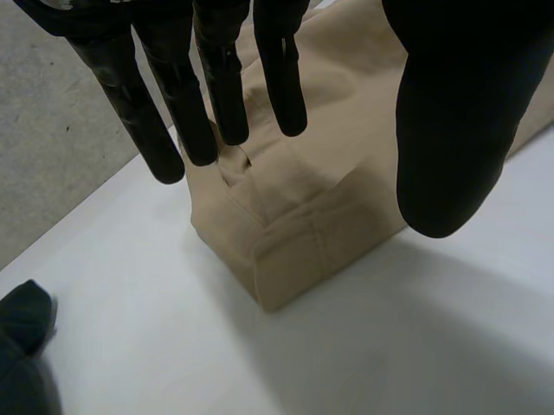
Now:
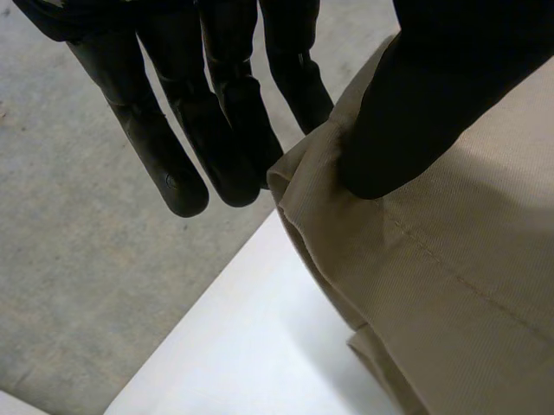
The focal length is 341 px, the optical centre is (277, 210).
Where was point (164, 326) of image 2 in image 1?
[33, 229]
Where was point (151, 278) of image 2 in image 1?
[21, 176]
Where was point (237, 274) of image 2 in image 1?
[120, 182]
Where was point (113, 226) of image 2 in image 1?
out of view
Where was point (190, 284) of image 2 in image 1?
[68, 189]
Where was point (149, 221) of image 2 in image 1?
[23, 113]
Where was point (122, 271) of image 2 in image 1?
out of view
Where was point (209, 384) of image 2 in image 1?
[69, 270]
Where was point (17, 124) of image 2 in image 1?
out of view
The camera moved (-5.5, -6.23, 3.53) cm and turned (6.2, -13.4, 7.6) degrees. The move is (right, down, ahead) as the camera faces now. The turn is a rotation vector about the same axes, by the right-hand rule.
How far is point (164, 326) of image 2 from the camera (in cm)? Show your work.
In image 1: (33, 229)
Lens distortion: small
With the camera's turn undone = (33, 229) rotated by (-6.2, 13.4, -7.6) degrees = (141, 286)
Parallax in y = 286 − 326 = -40 px
Pixels from centre = 286 − 210 = 76 px
Depth = (focal length × move down − pixels from centre × move ahead) ÷ parallax = (341 × (-6.23) − 76 × 3.53) ÷ (-40) = (-2124.43 − 268.28) ÷ (-40) = -2392.71 ÷ (-40) = 59.8 cm
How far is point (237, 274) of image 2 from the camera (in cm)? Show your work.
In image 1: (120, 182)
Lens distortion: small
With the camera's turn undone = (120, 182) rotated by (-6.2, 13.4, -7.6) degrees = (209, 234)
Parallax in y = 234 − 274 = -40 px
Pixels from centre = 234 − 210 = 24 px
Depth = (focal length × move down − pixels from centre × move ahead) ÷ parallax = (341 × (-6.23) − 24 × 3.53) ÷ (-40) = (-2124.43 − 84.72) ÷ (-40) = -2209.15 ÷ (-40) = 55.2 cm
